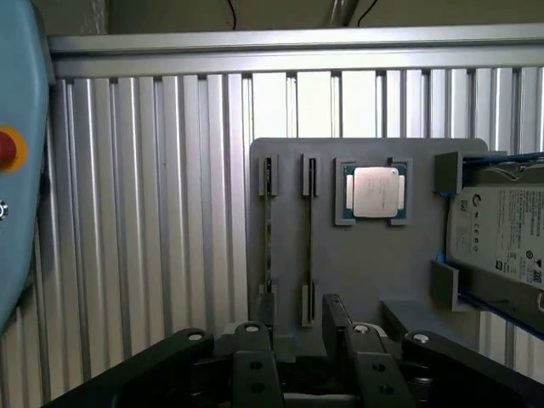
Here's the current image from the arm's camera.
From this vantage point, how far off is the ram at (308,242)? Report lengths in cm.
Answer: ~29.5cm.
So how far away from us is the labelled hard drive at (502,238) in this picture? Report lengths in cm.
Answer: ~21.9cm.
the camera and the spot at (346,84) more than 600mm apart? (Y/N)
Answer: N.
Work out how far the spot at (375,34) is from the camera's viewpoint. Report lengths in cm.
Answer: ~29.3cm.
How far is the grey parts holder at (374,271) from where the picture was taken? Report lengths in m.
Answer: ~0.296m.
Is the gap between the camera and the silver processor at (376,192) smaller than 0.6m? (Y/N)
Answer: Y.
